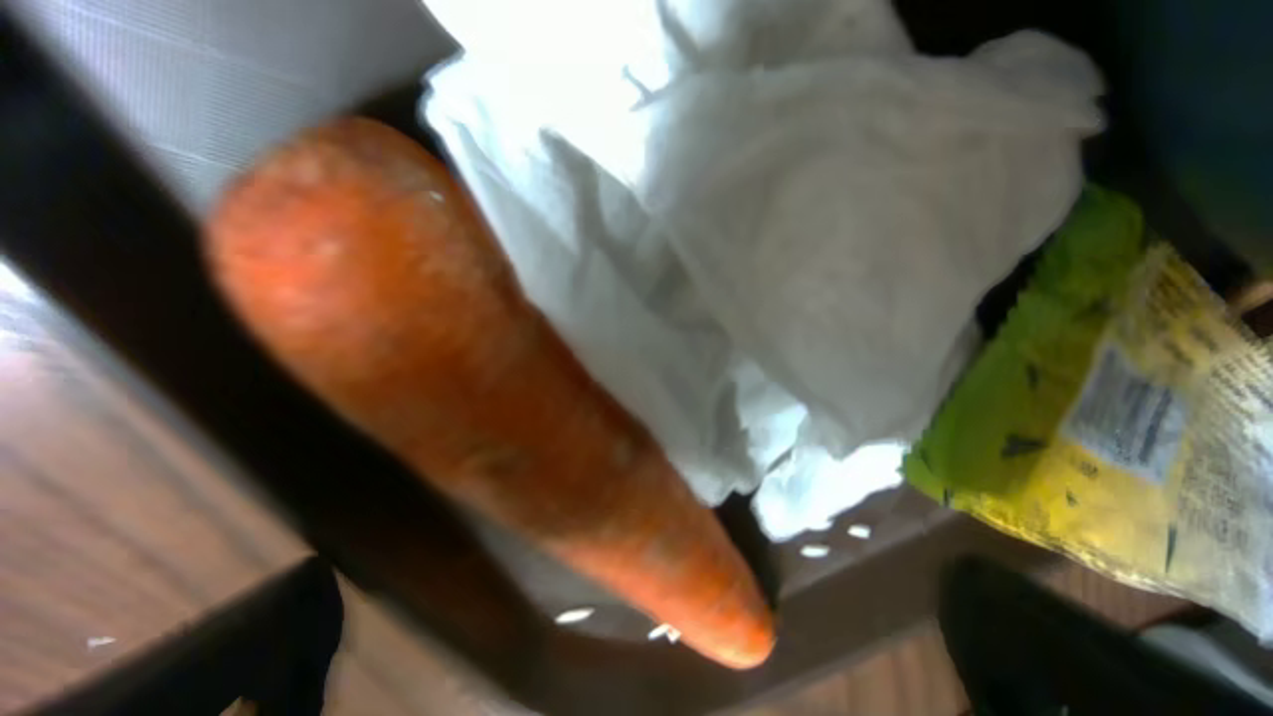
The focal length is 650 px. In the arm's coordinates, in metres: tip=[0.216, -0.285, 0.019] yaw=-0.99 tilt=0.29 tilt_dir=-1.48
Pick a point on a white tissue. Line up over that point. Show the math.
White tissue: pixel (766, 187)
Going straight down, the gripper lands at: (626, 560)
Error right in the image ≈ 0.017 m
Error up in the image ≈ 0.057 m
Image right, in the arm's axes = (cos(yaw), sin(yaw)) = (cos(-0.99), sin(-0.99)) = (0.549, -0.836)
Image up, in the arm's axes = (-sin(yaw), cos(yaw)) = (0.836, 0.549)
Move = error right × image right + error up × image up = 0.017 × (0.549, -0.836) + 0.057 × (0.836, 0.549) = (0.057, 0.017) m
New position = tip + move = (0.216, -0.285) + (0.057, 0.017) = (0.273, -0.268) m
Length of the move = √(0.057² + 0.017²) = 0.059 m
Lined up before the move (within 0.02 m)? 0.059 ≥ 0.02, so no
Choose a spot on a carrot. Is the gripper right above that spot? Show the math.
Carrot: pixel (355, 255)
Going straight down, the gripper lands at: (626, 560)
Error right in the image ≈ -0.027 m
Error up in the image ≈ 0.054 m
Image right, in the arm's axes = (cos(yaw), sin(yaw)) = (cos(-0.99), sin(-0.99)) = (0.549, -0.836)
Image up, in the arm's axes = (-sin(yaw), cos(yaw)) = (0.836, 0.549)
Move = error right × image right + error up × image up = -0.027 × (0.549, -0.836) + 0.054 × (0.836, 0.549) = (0.030, 0.052) m
New position = tip + move = (0.216, -0.285) + (0.030, 0.052) = (0.246, -0.233) m
Length of the move = √(0.030² + 0.052²) = 0.060 m
Lined up (within 0.02 m)? 0.060 ≥ 0.02, so no
